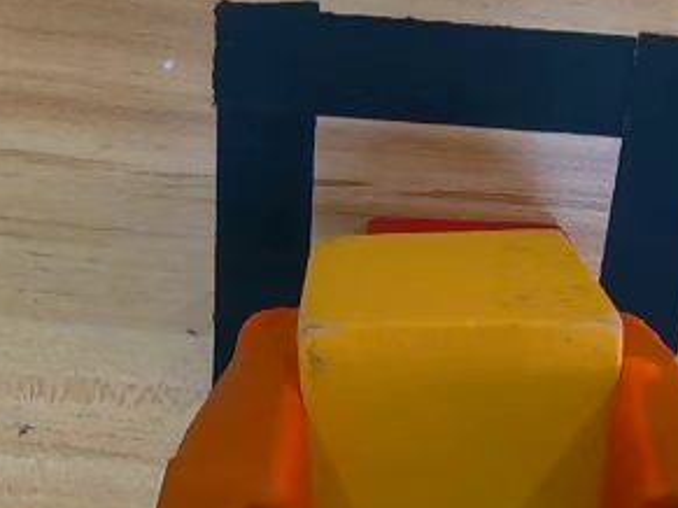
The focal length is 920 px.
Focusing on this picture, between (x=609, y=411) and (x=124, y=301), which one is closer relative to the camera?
(x=609, y=411)

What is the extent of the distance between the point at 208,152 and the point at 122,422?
0.066m

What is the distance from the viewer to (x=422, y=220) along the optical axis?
19.1 centimetres

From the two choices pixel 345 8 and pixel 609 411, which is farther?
pixel 345 8

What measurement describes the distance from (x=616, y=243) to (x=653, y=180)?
0.050 feet

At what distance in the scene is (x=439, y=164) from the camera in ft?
0.615

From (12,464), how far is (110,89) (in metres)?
0.090

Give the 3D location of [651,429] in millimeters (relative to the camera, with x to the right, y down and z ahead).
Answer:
(38, 21, 107)

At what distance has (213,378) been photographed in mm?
204

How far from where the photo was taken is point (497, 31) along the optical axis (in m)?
0.179

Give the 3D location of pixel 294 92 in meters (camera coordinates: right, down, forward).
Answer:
(-0.009, -0.032, 0.186)

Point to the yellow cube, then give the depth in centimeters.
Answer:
(460, 374), 11.6 centimeters

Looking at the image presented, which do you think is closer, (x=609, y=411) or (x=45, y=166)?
(x=609, y=411)

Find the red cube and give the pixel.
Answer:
(457, 224)

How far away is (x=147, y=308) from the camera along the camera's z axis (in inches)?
7.91

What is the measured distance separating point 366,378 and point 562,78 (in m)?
0.091

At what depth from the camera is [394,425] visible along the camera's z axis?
0.120m

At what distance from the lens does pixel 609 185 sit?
18.6 centimetres

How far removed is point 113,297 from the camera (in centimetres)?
20.1
